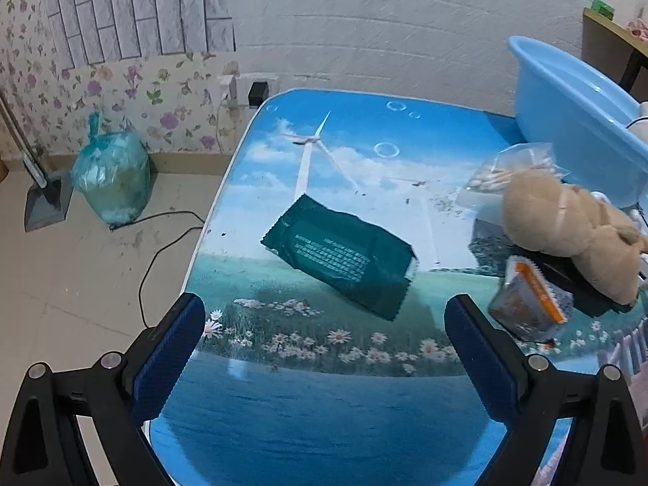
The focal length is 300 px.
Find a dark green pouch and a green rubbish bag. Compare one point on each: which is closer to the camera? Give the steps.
Dark green pouch: at (340, 254), depth: about 16.9 cm
Green rubbish bag: at (110, 181), depth: about 73.9 cm
Compare the depths: 16.9 < 73.9
Closer: dark green pouch
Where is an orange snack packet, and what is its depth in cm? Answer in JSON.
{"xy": [526, 300], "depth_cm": 12.6}
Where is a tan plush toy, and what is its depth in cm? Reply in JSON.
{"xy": [569, 228], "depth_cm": 11.8}
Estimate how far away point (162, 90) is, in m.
0.760
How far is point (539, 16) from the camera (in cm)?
49.6
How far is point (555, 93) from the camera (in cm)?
18.5
